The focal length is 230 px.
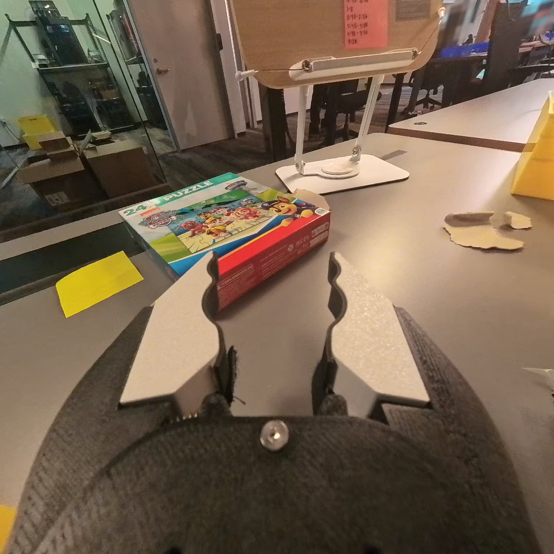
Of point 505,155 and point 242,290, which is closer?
point 242,290

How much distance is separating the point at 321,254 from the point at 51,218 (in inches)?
109.26

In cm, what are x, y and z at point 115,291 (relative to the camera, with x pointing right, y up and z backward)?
(-17.7, -1.6, -25.5)

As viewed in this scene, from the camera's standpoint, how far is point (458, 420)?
56 millimetres

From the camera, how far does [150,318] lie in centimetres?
8.5

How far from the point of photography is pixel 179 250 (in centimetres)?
23.4

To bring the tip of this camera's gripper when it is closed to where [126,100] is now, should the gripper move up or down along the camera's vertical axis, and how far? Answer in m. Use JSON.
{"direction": "up", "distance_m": 3.093}

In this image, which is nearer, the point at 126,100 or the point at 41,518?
the point at 41,518

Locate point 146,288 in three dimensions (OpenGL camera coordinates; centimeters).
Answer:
(-14.3, -1.2, -25.5)

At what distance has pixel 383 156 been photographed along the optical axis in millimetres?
524

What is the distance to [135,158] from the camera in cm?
223.1

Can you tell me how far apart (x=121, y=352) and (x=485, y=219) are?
1.326 feet

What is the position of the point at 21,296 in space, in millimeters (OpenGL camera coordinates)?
(-286, -22, -260)

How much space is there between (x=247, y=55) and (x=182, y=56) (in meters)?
3.894

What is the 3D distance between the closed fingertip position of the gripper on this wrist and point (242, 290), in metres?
0.090

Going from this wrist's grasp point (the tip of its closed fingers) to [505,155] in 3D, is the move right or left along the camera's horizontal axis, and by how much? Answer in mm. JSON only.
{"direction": "right", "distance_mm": 465}

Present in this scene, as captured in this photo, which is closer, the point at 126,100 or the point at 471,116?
the point at 471,116

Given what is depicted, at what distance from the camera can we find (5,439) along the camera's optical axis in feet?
0.506

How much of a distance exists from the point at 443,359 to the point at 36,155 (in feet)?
11.786

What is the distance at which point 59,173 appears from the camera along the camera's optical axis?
6.618 ft

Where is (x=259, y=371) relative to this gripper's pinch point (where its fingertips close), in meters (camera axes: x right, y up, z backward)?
(-0.013, -0.087, -0.024)

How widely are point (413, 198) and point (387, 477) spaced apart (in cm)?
40.8

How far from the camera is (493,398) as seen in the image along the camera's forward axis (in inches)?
5.96

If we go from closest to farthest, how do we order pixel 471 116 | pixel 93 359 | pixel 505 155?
pixel 93 359 < pixel 505 155 < pixel 471 116

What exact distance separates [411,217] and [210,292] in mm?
322

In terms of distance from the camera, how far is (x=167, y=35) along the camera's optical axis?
9.244ft

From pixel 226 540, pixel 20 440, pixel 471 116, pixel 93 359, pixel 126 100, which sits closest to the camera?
pixel 226 540
